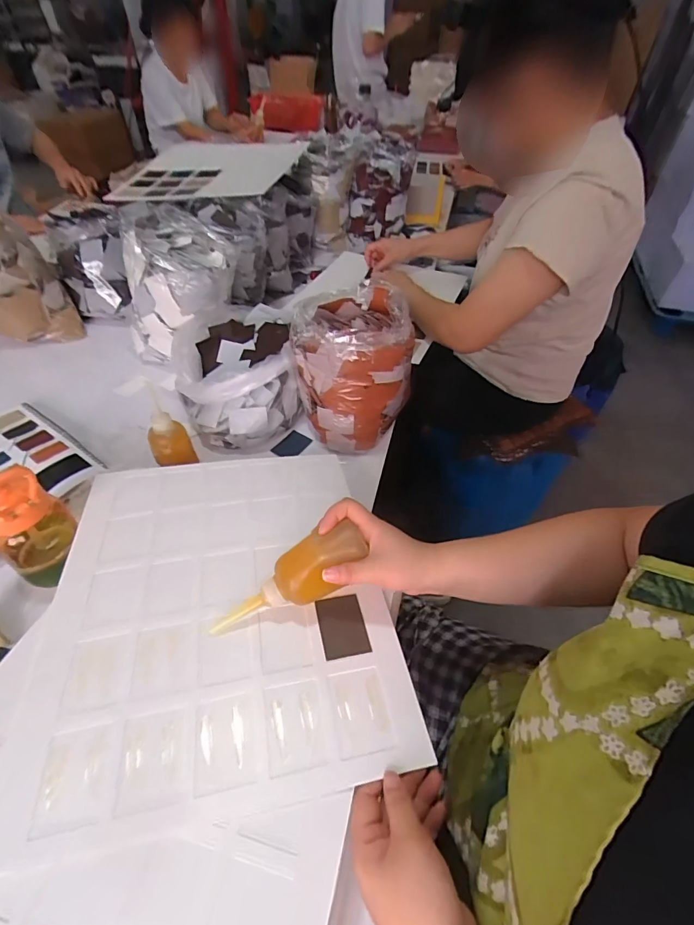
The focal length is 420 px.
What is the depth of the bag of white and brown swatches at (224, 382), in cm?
79.3
